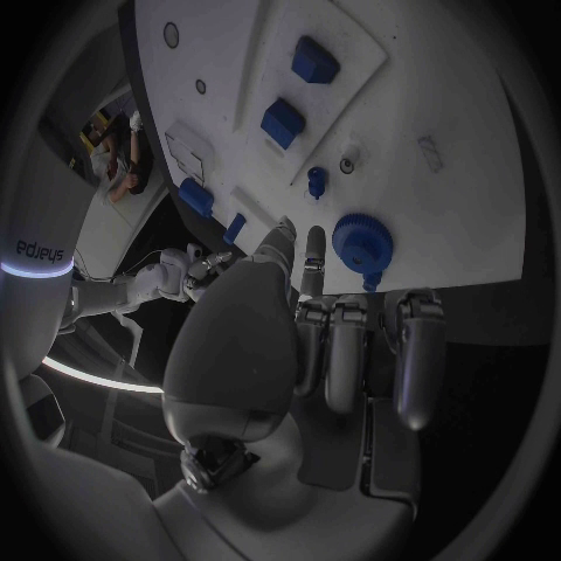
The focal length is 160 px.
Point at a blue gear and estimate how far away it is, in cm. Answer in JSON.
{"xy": [361, 242], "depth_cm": 12.5}
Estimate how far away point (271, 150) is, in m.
0.113
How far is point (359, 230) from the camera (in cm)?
12.3
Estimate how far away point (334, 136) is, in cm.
8.7
